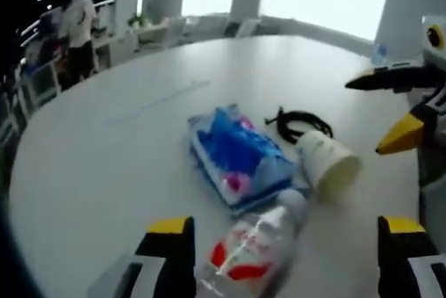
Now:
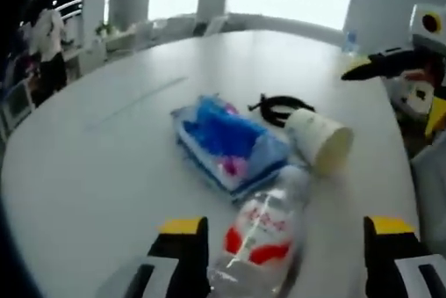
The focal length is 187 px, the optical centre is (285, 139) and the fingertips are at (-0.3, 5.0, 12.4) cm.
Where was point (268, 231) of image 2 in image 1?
[252, 252]
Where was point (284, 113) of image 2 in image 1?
[297, 132]
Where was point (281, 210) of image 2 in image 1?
[268, 235]
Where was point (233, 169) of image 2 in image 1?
[237, 185]
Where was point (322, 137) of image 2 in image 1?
[326, 164]
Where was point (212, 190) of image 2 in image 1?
[215, 202]
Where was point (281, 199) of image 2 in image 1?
[272, 223]
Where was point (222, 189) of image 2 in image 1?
[223, 203]
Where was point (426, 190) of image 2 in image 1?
[433, 222]
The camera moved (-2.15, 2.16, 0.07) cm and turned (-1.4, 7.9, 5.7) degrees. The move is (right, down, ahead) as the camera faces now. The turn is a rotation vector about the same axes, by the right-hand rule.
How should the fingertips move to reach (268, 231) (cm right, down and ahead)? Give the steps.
Match in image 1: (252, 252)
Lens distortion: too large to triangulate
Depth ≈ 11.8 cm
Right of the camera ≈ -1.1 cm
Down from the camera ≈ 6.3 cm
Offset = (right, down, depth) - fingertips = (-1.1, 6.3, 11.8) - (-0.3, 5.0, 12.4) = (-0.8, 1.3, -0.6) cm
Between the fingers? maybe
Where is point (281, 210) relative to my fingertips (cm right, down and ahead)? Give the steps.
Match in image 1: (268, 235)
Lens distortion: noticeable, but triangulation still works here
Without the rotation = (268, 235) rotated by (1.4, -7.9, -5.7) degrees = (251, 234)
Parallax in x = 251 - 281 = -30 px
Pixels from centre = 251 - 285 = -34 px
Depth = (focal length × move right - pixels from centre × move ahead) / parallax = (187 × (-2.15) - (-34) × 0.07) / (-30) = (-402.05 - (-2.38)) / (-30) = -399.67 / (-30) = 13.3 cm
Right of the camera ≈ -0.3 cm
Down from the camera ≈ 5.3 cm
Offset = (right, down, depth) - fingertips = (-0.3, 5.3, 13.3) - (-0.3, 5.0, 12.4) = (0.0, 0.3, 0.9) cm
Between the fingers? maybe
